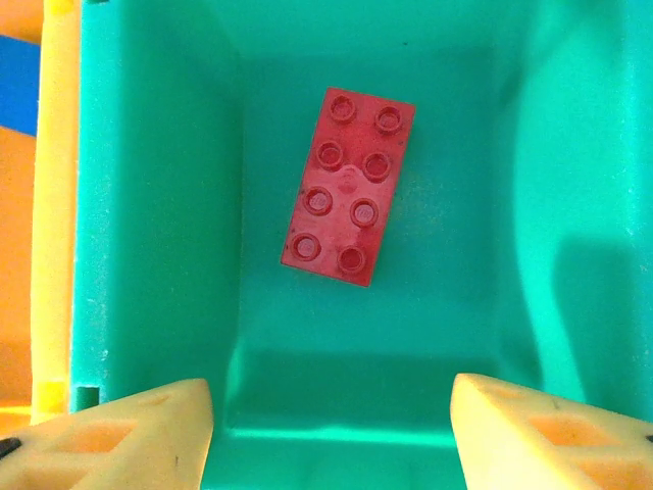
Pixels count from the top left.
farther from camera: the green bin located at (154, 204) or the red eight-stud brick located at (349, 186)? the red eight-stud brick
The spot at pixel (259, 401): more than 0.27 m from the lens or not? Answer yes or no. no
